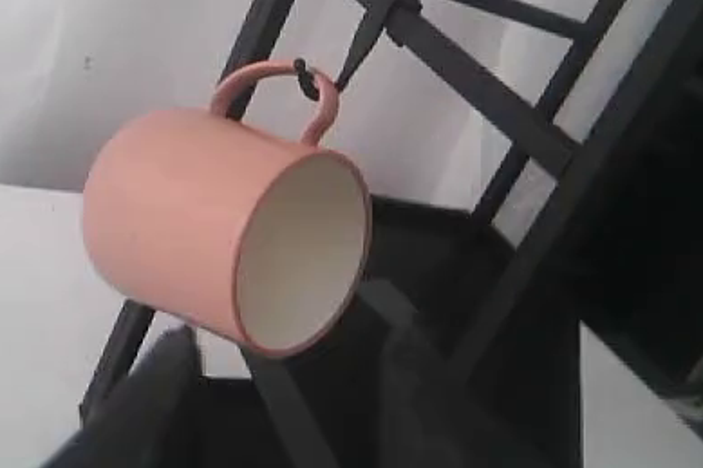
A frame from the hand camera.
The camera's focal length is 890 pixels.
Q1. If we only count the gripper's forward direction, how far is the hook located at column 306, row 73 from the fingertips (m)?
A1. around 0.238 meters

